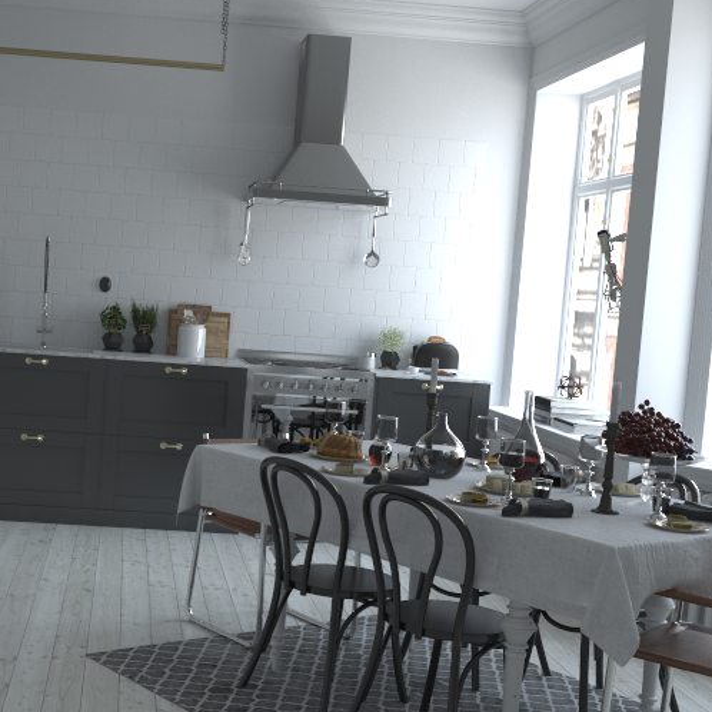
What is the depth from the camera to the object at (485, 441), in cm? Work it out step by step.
Edges: (486, 414), (487, 469)
Actual size across the view ≈ 21.7 cm
Apparent size = √((487 − 486)² + (469 − 414)²) = 55 px
Focal length ≈ 1270 px
Distance = focal length × actual size ÷ apparent size = 1270 × 21.7 ÷ 55 = 501.1 cm
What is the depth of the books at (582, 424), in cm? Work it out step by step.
Edges: (551, 421), (605, 425)
Actual size across the view ≈ 29.6 cm
Apparent size = √((605 − 551)² + (425 − 421)²) = 54 px
Distance = focal length × actual size ÷ apparent size = 1270 × 29.6 ÷ 54 = 696.1 cm
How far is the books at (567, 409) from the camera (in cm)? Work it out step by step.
Edges: (534, 406), (599, 411)
Actual size across the view ≈ 37.9 cm
Apparent size = √((599 − 534)² + (411 − 406)²) = 65 px
Distance = focal length × actual size ÷ apparent size = 1270 × 37.9 ÷ 65 = 740.5 cm
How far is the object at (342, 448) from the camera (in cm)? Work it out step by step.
Edges: (317, 447), (362, 453)
Actual size across the view ≈ 18.5 cm
Apparent size = √((362 − 317)² + (453 − 447)²) = 45 px
Distance = focal length × actual size ÷ apparent size = 1270 × 18.5 ÷ 45 = 522.1 cm
